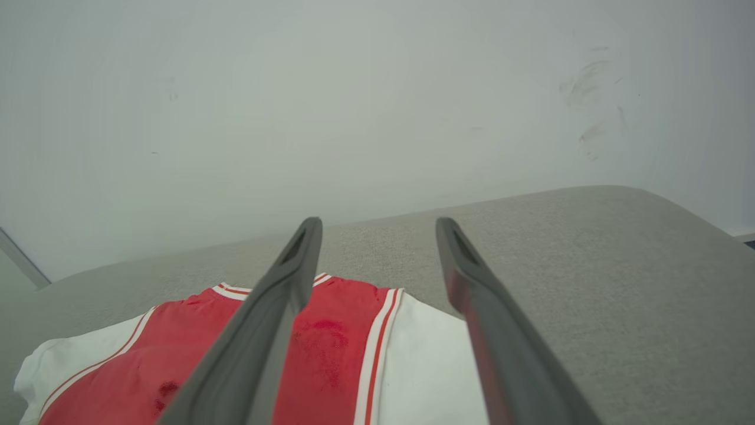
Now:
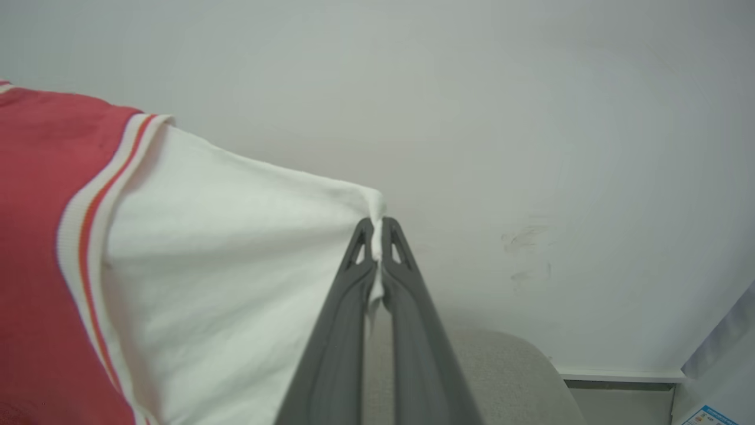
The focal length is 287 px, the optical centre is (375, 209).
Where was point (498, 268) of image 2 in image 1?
[564, 129]
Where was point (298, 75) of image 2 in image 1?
out of view
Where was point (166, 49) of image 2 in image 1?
out of view
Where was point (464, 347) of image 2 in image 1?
[551, 196]
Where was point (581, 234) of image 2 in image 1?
[650, 61]
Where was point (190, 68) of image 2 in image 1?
out of view
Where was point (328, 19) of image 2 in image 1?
out of view
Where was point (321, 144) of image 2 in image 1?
[342, 31]
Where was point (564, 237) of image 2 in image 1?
[632, 69]
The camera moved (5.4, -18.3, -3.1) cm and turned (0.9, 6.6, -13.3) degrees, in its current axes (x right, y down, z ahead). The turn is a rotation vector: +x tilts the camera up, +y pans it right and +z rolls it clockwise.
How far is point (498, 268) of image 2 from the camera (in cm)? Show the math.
Same point in image 1: (564, 129)
Lens distortion: small
With the camera's turn undone = (564, 129) rotated by (-0.9, -6.6, 13.3) degrees = (531, 178)
Shift in y = 178 - 268 = -90 px
Pixels from centre = 178 - 209 = -31 px
Depth = (focal length * move down - pixels from centre * move ahead) / shift = (287 * (-18.3) - (-31) * (-3.1)) / (-90) = (-5252.1 - 96.1) / (-90) = -5348.2 / (-90) = 59.4 cm
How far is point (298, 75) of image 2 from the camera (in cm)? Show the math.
Same point in image 1: out of view, so can't triangulate
Depth ~ 45.0 cm
